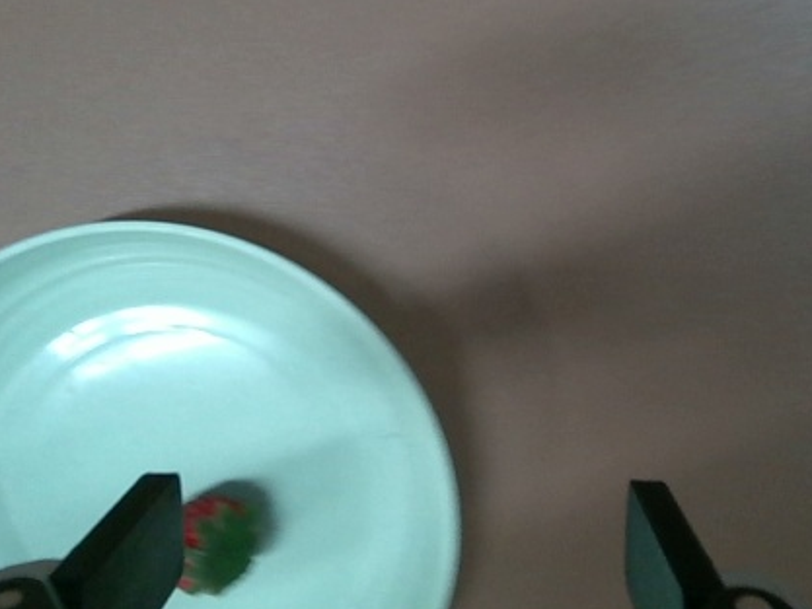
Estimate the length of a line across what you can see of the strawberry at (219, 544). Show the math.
Real size ≈ 3.0 cm
Opposite edges: (217, 592), (222, 495)
Size in the image = √((222 − 217)² + (592 − 495)²) = 97 px
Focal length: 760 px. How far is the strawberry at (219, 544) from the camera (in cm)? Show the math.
Depth = focal length × real size / size in the image = 760 × 3.0 / 97 = 23.5 cm
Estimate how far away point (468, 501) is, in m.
0.266
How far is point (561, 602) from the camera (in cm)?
27.0
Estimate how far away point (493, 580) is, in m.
0.269
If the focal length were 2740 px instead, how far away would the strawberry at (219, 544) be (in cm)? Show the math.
Depth = focal length × real size / size in the image = 2740 × 3.0 / 97 = 84.7 cm
